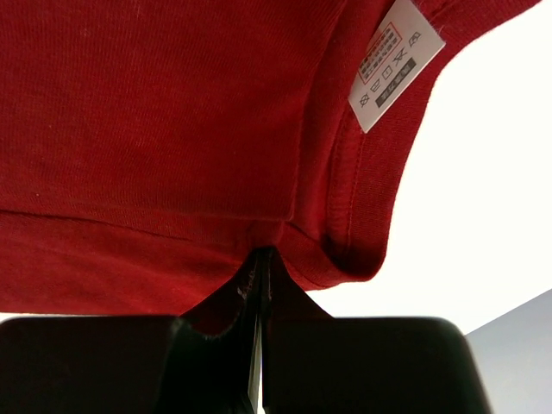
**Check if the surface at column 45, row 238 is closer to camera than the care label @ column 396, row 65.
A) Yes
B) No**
B

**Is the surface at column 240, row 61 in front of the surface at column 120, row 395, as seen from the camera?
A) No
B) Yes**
A

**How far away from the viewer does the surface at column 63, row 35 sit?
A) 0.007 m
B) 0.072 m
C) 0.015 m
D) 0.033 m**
B

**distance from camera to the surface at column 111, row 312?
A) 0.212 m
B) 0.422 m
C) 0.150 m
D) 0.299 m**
C

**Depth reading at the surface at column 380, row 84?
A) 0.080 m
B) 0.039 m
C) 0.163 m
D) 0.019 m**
A

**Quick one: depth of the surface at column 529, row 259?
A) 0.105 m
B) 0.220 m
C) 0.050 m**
B

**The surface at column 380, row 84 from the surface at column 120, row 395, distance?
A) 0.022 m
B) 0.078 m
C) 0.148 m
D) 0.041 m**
B

